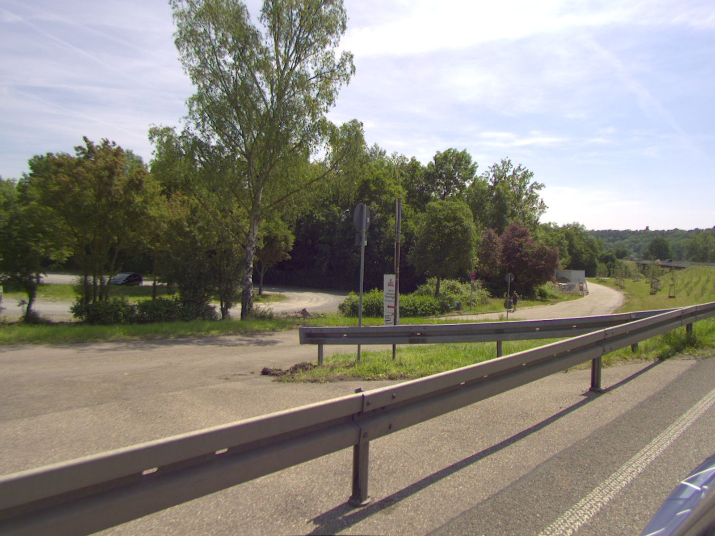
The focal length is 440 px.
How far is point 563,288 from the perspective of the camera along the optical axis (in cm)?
6472

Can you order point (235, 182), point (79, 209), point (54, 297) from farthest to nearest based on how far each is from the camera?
1. point (54, 297)
2. point (79, 209)
3. point (235, 182)

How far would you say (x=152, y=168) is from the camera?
1733 cm

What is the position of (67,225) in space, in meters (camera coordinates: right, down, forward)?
(-14.24, -2.02, 21.19)

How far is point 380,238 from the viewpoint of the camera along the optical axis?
4893 centimetres

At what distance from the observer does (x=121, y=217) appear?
79.4ft

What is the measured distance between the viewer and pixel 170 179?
17936 mm

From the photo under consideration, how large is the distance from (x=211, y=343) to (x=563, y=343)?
943cm

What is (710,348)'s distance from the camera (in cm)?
856

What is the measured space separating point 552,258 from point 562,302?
5.18 metres

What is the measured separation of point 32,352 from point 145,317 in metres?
13.8

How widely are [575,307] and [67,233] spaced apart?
42.5 meters

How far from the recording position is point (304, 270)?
5251 cm

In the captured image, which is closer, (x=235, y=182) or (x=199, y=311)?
(x=235, y=182)

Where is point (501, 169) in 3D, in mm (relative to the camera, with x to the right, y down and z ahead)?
(23996, -15855, 74906)

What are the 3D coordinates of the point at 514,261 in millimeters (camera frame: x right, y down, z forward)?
(18565, -689, 53457)

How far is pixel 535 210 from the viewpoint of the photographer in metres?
74.9

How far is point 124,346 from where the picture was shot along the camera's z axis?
11094 mm

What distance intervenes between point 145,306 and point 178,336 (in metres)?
11.7

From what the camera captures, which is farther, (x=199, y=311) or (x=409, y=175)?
(x=409, y=175)

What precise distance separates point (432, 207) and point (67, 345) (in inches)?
1178

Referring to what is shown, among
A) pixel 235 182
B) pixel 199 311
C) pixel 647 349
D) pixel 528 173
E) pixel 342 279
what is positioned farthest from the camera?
pixel 528 173
